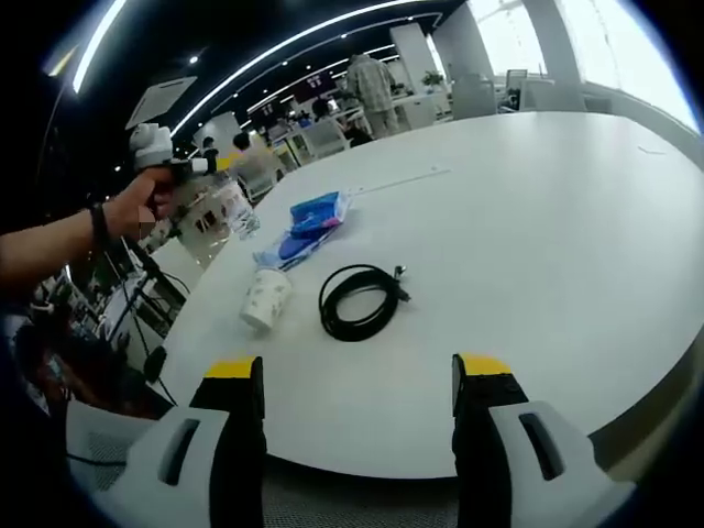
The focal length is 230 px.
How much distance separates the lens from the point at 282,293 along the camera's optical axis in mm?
340

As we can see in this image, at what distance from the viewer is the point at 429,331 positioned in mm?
236

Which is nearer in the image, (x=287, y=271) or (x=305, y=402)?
(x=305, y=402)

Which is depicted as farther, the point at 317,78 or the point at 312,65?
the point at 312,65

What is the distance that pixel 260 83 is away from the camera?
3934mm

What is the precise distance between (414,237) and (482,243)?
0.368 ft

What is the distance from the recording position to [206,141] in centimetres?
279.7

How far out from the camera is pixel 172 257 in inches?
61.60

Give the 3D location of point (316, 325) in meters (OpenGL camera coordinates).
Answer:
(-0.055, -0.088, -0.306)

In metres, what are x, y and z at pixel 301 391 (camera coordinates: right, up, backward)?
(-0.063, -0.152, -0.234)

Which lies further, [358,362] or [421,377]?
[358,362]

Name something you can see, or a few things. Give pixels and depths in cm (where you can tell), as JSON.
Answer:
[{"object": "coiled cable", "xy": [359, 299]}, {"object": "tipped paper cup", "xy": [264, 299], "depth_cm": 31.7}, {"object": "table", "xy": [550, 220], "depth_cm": 26.7}]

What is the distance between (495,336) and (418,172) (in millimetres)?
471

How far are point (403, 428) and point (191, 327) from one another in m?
0.496

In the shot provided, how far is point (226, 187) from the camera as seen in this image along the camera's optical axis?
353 millimetres

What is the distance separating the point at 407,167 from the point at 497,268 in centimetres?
44.6

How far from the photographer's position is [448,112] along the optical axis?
2.443 metres

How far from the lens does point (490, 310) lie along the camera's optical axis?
0.725 ft
